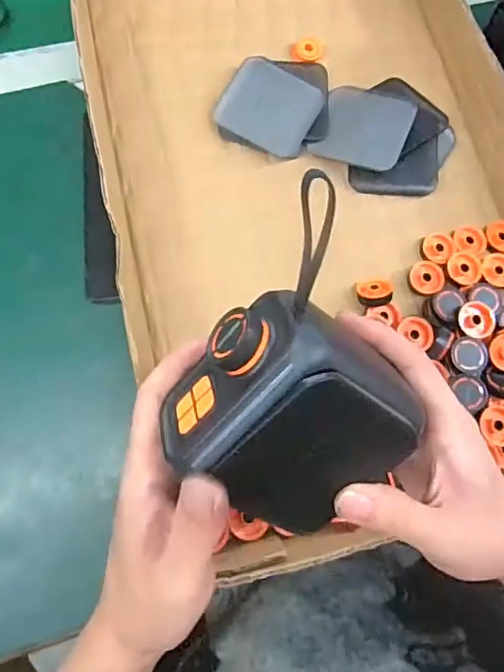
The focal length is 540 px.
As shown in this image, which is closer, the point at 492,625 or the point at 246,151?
the point at 492,625

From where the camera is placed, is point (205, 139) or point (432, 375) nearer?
point (432, 375)

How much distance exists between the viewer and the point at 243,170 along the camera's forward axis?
411mm

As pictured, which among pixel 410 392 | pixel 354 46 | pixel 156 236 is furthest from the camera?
pixel 354 46

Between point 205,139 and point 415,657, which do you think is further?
point 205,139

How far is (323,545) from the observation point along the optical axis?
0.34 metres

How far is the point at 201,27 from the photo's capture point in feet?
1.41

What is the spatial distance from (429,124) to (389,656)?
36.8 cm

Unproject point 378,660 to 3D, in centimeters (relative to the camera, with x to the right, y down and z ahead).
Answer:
(7.4, 18.2, 34.0)

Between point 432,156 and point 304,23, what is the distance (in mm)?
169

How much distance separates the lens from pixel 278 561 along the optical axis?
1.083ft

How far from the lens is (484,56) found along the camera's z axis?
0.40 m

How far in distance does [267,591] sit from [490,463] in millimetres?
236

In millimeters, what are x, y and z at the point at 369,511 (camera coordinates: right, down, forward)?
(51, 73, 245)

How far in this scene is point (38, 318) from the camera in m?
0.40

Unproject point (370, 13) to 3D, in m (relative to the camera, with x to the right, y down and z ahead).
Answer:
(0.109, -0.295, 0.449)

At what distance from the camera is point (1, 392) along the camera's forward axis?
0.39 meters

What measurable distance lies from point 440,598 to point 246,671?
144 mm

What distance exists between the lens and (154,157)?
0.41m

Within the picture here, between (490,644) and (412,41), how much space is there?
0.45m

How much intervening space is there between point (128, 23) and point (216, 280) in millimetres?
233

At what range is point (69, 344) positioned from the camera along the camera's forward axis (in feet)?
1.30

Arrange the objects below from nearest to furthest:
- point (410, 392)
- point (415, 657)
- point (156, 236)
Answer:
point (410, 392) → point (415, 657) → point (156, 236)
